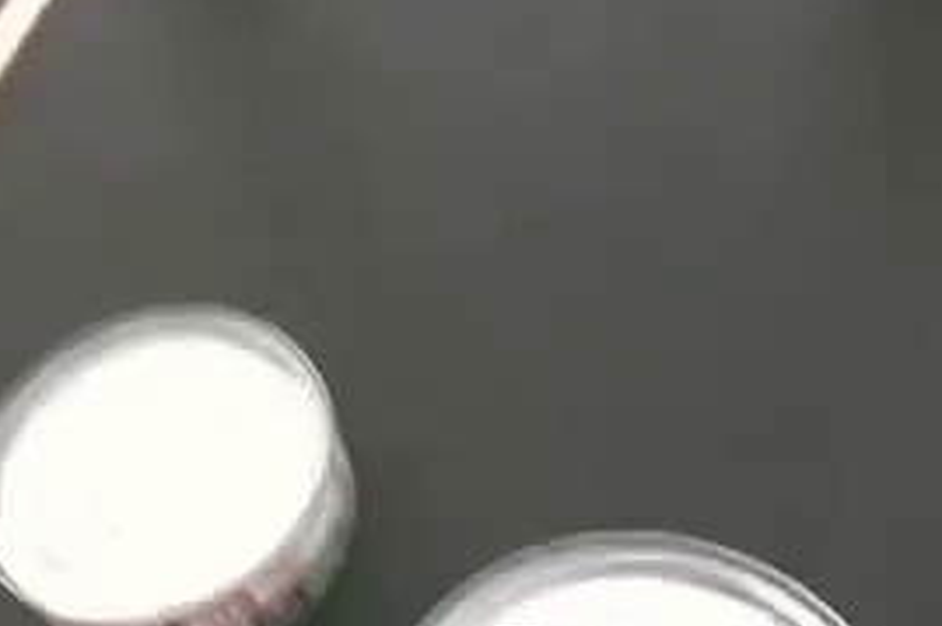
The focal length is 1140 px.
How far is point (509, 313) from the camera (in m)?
0.309
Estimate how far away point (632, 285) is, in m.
0.308
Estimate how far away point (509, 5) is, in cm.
38.0
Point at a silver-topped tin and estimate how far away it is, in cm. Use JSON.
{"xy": [162, 470], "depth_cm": 25.8}
